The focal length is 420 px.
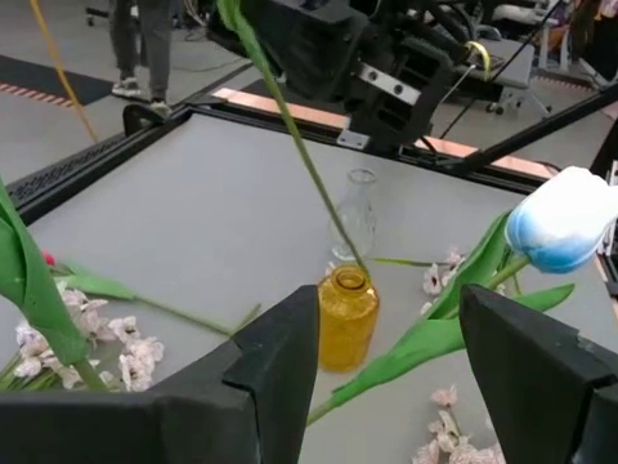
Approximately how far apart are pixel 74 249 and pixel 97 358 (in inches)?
6.78

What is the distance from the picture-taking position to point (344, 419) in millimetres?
355

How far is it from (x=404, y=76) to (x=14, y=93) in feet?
10.977

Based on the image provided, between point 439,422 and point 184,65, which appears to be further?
point 184,65

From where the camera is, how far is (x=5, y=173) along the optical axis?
216.7 cm

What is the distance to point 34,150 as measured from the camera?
236.9 cm

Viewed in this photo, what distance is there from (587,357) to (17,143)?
2879 millimetres

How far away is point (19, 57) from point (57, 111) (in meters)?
0.997

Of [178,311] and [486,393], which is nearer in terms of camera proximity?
[486,393]

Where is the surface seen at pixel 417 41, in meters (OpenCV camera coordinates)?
(0.067, -0.118, 0.253)

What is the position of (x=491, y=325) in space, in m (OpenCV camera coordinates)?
(0.038, 0.020, 0.084)

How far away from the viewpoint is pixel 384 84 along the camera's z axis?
265mm

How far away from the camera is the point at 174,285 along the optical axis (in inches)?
18.12

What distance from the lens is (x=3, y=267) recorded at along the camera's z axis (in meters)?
0.129

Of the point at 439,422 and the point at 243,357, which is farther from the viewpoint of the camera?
the point at 439,422

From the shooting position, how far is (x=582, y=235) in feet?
0.483

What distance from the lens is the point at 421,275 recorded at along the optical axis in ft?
1.673

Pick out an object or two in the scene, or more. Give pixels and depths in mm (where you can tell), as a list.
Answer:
- clear glass vase (357, 212)
- white tulip (567, 221): 150 mm
